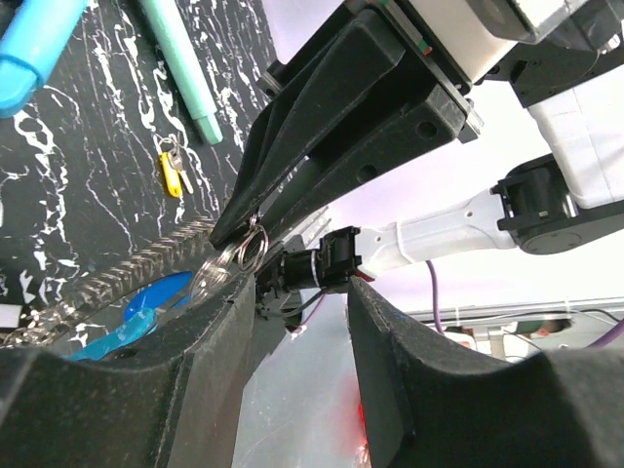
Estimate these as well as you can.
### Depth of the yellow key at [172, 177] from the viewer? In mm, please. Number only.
408

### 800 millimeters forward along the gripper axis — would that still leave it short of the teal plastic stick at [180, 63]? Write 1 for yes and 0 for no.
0

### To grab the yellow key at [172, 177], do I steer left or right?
left

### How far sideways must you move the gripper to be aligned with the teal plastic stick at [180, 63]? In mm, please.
left 137

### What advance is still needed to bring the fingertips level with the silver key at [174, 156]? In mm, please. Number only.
257

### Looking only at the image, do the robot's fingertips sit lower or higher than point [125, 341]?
higher

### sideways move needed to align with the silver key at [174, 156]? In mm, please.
left 144

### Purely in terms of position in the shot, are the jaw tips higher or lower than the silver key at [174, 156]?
lower

